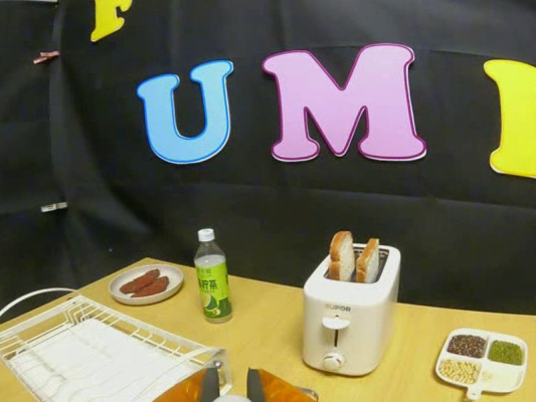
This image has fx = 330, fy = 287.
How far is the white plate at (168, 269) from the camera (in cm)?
84.9
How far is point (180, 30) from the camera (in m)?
0.72
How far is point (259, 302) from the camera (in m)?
0.71
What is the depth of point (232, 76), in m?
0.71
